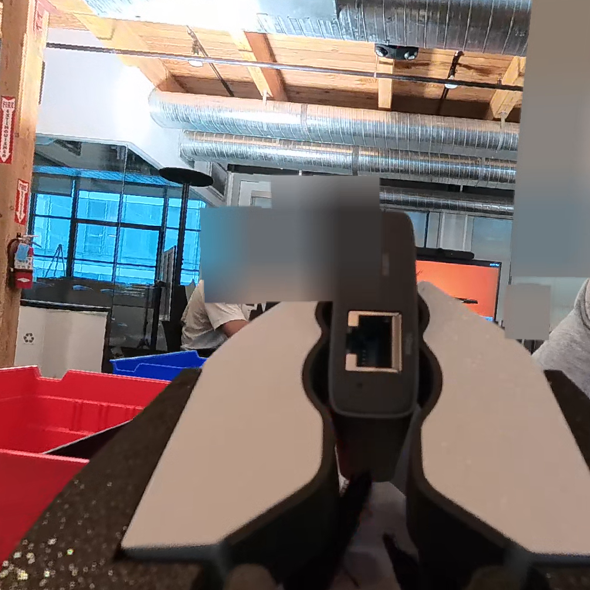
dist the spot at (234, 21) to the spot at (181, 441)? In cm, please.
340.4 centimetres.
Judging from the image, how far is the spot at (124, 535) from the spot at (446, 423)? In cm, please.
5.1 centimetres.
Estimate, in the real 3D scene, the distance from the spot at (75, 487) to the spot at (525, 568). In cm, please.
6.5 centimetres.
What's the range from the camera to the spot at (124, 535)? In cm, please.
6.7 centimetres.
